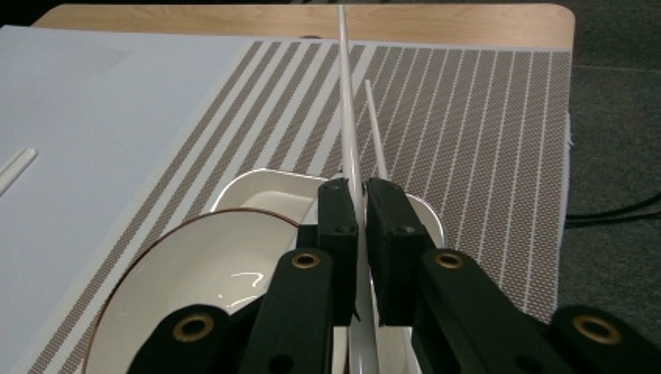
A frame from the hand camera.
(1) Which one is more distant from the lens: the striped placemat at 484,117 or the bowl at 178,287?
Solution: striped placemat
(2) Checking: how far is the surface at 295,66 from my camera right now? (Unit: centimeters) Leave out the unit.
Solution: 32.2
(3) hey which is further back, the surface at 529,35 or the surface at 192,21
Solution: surface at 192,21
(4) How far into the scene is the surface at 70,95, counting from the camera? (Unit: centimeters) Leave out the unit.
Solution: 39.3
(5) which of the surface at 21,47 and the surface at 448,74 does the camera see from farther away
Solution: surface at 21,47
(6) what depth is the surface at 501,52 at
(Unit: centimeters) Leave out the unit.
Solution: 27.1
